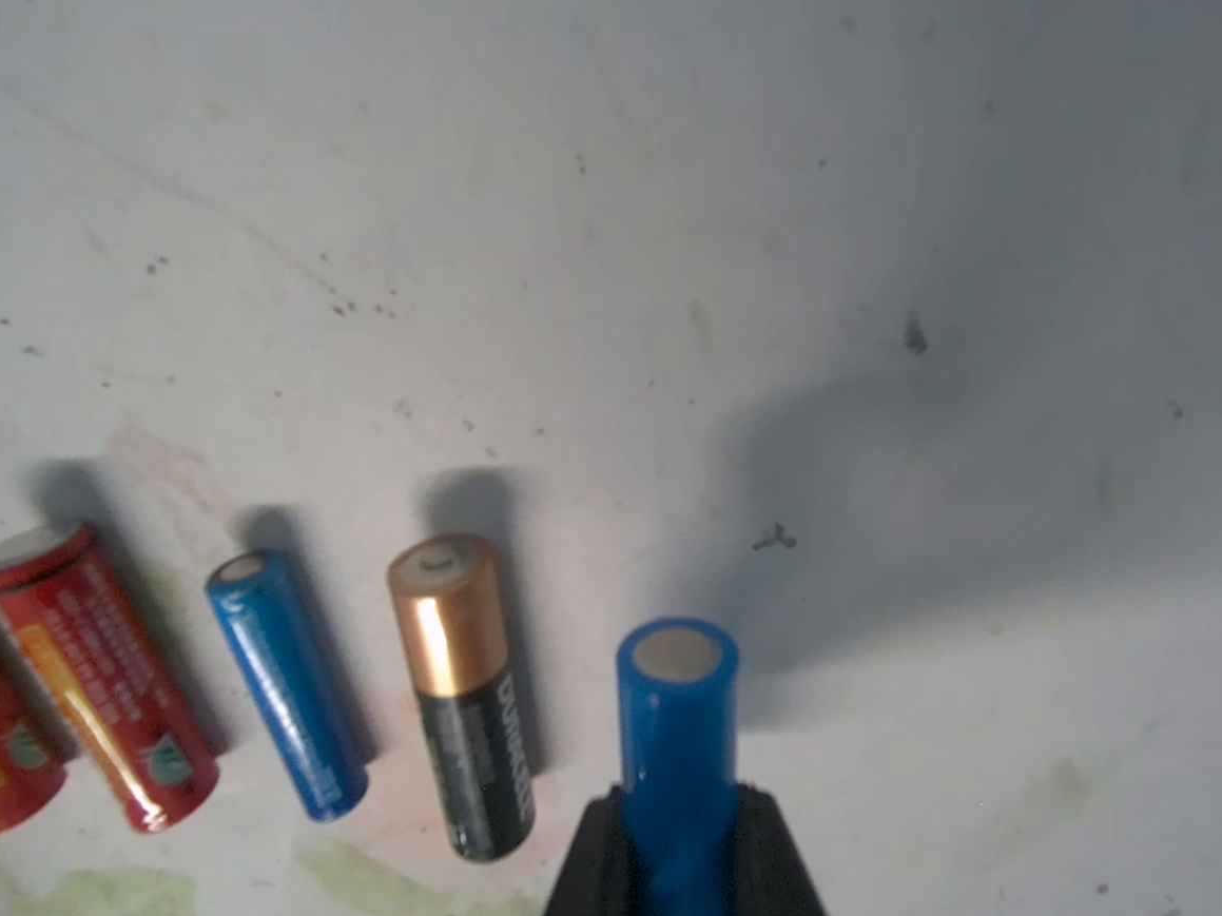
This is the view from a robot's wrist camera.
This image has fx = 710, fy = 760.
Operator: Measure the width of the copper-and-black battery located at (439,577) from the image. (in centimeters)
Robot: roughly 1.3 centimeters
